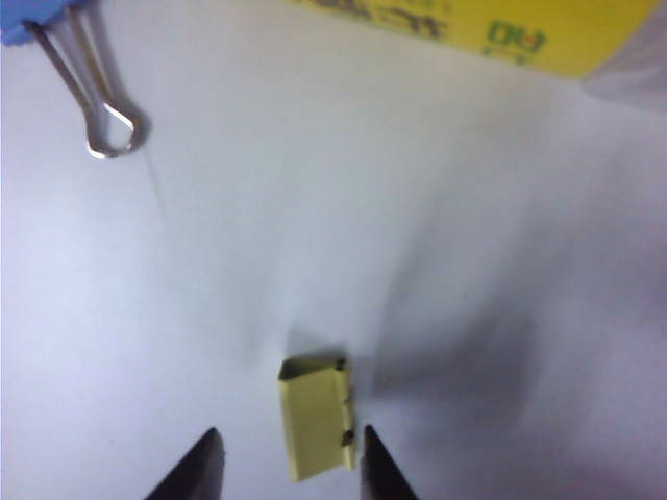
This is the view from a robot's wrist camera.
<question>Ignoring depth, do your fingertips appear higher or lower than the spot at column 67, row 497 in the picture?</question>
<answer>The fingertips are higher in the picture.</answer>
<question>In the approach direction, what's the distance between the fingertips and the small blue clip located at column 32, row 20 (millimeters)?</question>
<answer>The along-axis distance from the fingertips to the small blue clip located at column 32, row 20 works out to 56 mm.</answer>
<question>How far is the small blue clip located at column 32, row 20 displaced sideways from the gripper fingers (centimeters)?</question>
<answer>Seen from the wrist camera, the small blue clip located at column 32, row 20 is offset from the fingertips by 6.2 cm to the left.</answer>
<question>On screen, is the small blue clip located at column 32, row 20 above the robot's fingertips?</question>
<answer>Yes.</answer>
